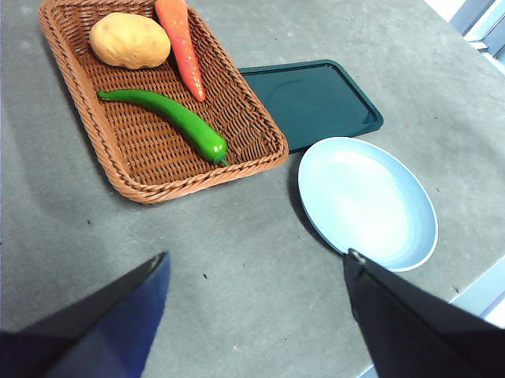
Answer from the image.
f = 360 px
alignment move for the pale yellow-brown rounded fruit near (x=130, y=40)? Report lengths in inches. Roughly is fine. Digits only. Count right and up as positive. Answer: [-6, +3]
how much to nudge the hand left or right for the light blue plate near (x=367, y=203)
Report lengths in inches. Roughly is fine. Digits only. Positive means right. Answer: +6
For a straight-on approach to the pepper near (x=185, y=120), what lateral and vertical repositioning does the gripper need first? Report lengths in inches. Roughly is fine. Digits only. Count right and up as positive. Answer: [-3, +0]
Right or left: which way to slide the gripper toward the wicker basket near (x=127, y=176)? Answer: left
Is the gripper going to be short of the pepper near (x=185, y=120) even after moving 5 inches in the direction it points? Answer: yes
How far forward, along the gripper's axis, is the pale yellow-brown rounded fruit near (x=130, y=40) from the tips of the jaws? Report lengths in inches. Roughly is fine. Digits only. Answer: 13
